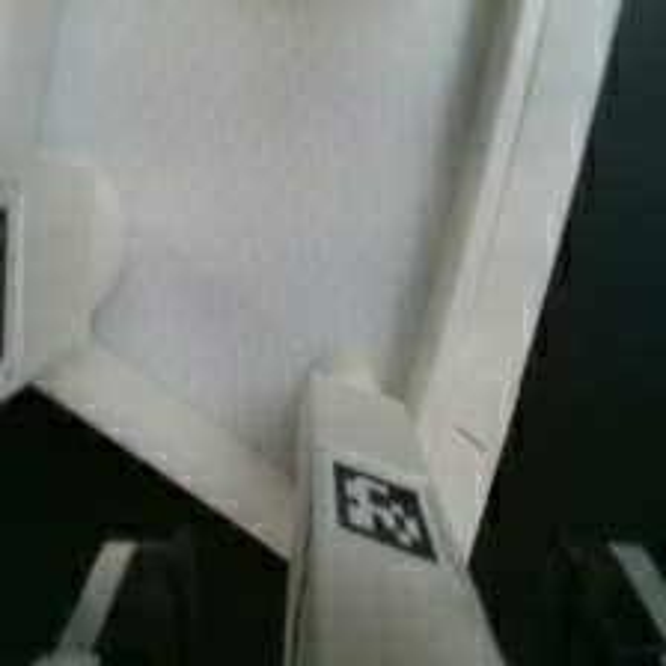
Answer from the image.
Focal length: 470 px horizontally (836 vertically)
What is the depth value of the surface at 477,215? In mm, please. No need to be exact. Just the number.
149
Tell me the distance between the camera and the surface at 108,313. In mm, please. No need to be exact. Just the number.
169
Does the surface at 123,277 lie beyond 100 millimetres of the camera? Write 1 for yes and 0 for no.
1
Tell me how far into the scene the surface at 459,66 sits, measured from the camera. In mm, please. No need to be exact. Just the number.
168
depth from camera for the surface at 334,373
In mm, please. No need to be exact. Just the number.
166
